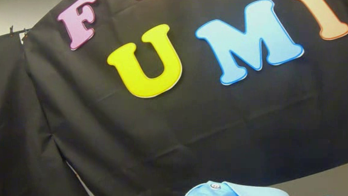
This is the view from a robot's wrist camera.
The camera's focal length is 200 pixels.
Has pixel column 181, row 93 got more than 60 inches of space between it and the camera? (Y/N)
Answer: N
depth of pixel column 264, row 35
Tell me briefly.
Answer: The camera depth at pixel column 264, row 35 is 27.9 inches.
Give the depth of pixel column 178, row 125 relative to the camera. Answer in a sentence.
Answer: Seen from the camera, pixel column 178, row 125 lies at a depth of 34.5 inches.
